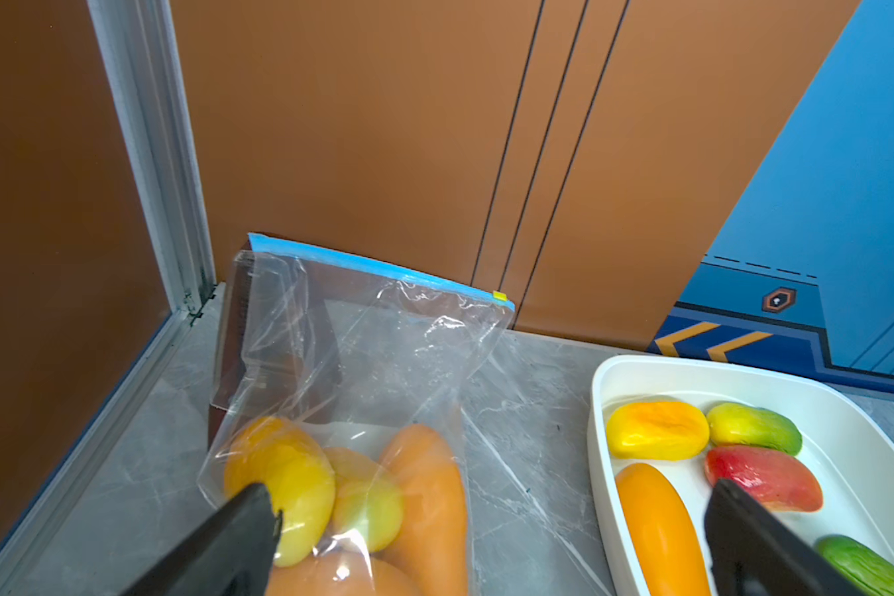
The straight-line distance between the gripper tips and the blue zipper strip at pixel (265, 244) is 271 mm.
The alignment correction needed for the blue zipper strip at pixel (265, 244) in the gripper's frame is 158 mm to the left and 47 mm down.
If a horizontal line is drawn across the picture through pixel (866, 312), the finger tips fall below it.
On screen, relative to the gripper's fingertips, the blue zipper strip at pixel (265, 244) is higher.
